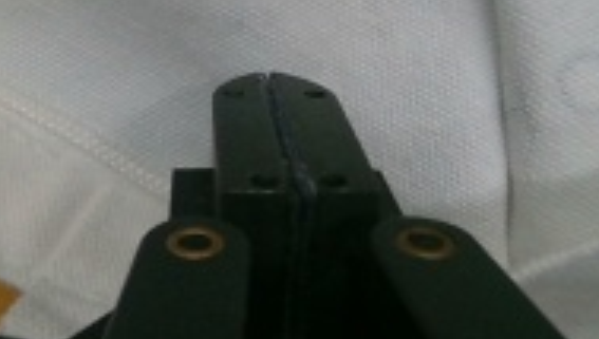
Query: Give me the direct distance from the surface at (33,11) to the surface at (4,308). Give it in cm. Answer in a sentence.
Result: The distance from the surface at (33,11) to the surface at (4,308) is 4.3 cm.
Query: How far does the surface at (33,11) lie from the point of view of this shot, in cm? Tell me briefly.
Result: The scene depth at the surface at (33,11) is 9.5 cm.
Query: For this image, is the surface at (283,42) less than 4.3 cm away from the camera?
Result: no
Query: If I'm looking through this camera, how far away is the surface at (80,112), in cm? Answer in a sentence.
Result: Looking through the camera, the surface at (80,112) is about 9.6 cm away.
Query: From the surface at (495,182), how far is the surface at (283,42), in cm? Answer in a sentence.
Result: The straight-line distance between the surface at (495,182) and the surface at (283,42) is 3.3 cm.
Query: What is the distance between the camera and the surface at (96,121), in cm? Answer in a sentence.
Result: Measured from the camera, the surface at (96,121) is 9.6 cm away.
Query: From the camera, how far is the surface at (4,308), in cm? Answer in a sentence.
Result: From the lens, the surface at (4,308) is about 9.6 cm away.
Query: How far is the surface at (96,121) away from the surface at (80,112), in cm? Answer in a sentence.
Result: A string stretched from the surface at (96,121) to the surface at (80,112) would measure 0.3 cm.
